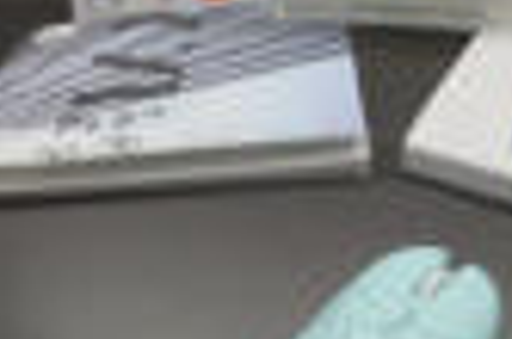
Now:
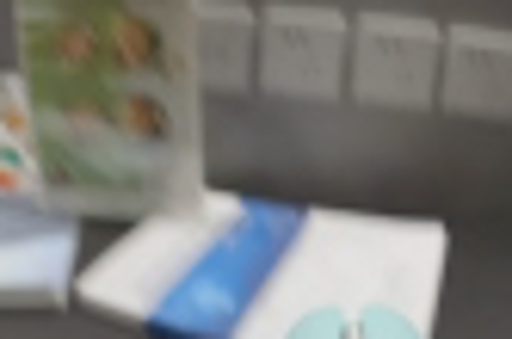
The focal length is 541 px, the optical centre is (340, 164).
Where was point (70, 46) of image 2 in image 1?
out of view
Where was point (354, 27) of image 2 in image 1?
out of view
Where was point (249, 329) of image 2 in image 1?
out of view
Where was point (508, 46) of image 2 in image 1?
out of view
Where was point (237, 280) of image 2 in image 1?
out of view
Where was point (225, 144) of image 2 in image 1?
out of view
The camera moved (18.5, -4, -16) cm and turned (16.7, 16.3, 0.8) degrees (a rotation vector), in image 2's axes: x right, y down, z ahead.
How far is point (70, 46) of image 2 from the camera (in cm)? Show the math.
Same point in image 1: out of view, so can't triangulate
Depth ≈ 50.9 cm
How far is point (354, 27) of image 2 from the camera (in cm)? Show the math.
Same point in image 1: out of view, so can't triangulate
Depth ≈ 58.3 cm
